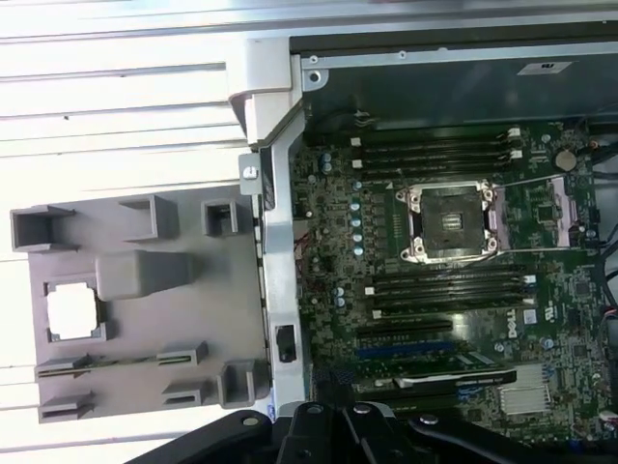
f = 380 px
The z-distance from the camera to the cpu at (74,310) is 34.8 centimetres.
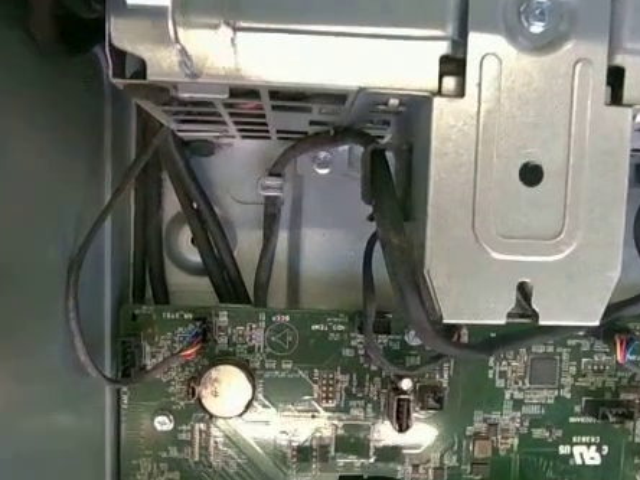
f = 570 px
The z-distance from the camera to the coin battery at (222,387) is 21.2 centimetres.
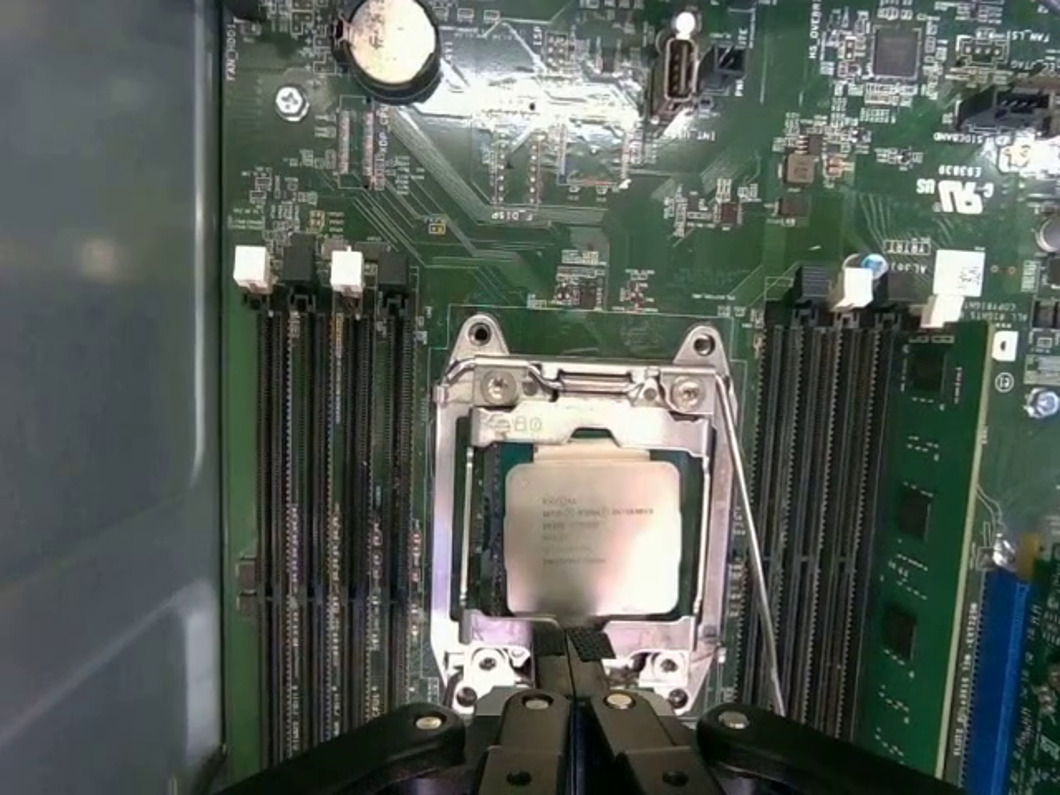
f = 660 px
The z-distance from the camera to the cpu at (593,539) is 16.3 centimetres.
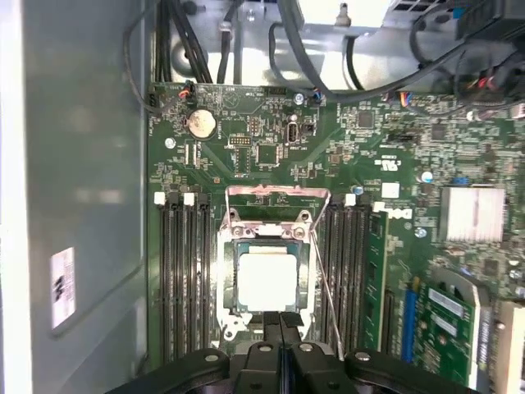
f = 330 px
The z-distance from the camera to the finned heat sink at (473,213) is 24.9 centimetres.
